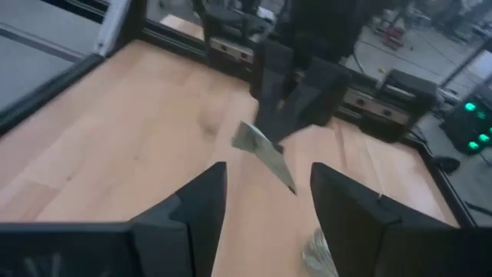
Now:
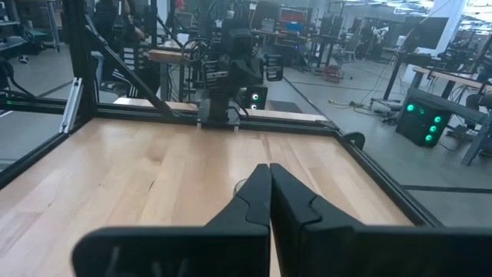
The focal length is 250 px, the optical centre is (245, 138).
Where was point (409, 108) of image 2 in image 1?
[468, 107]
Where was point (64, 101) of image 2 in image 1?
[105, 4]
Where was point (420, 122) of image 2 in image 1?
[472, 126]
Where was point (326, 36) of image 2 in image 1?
out of view
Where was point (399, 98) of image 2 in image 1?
[459, 90]
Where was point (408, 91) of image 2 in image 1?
[476, 88]
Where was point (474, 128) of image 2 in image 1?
out of view
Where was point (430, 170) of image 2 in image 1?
[458, 179]
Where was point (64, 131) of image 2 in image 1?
[100, 53]
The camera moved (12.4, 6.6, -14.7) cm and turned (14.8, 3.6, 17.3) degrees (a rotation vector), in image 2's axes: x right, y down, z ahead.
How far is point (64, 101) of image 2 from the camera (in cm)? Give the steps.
Same point in image 1: (105, 4)
Lens distortion: small
With the camera's turn undone = (105, 4) rotated by (-14.8, -3.6, -17.3) degrees = (72, 120)
Shift in y = 120 − 101 = 19 px
Pixels from centre = 120 − 138 = -18 px
Depth = (focal length × move down − pixels from centre × move ahead) ÷ shift = (250 × 6.6 − (-18) × (-14.7)) ÷ 19 = (1650 − 264.6) ÷ 19 = 1385.4 ÷ 19 = 72.9 cm
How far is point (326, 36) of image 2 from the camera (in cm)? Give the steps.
Same point in image 1: out of view, so can't triangulate
Depth ≈ 487.2 cm
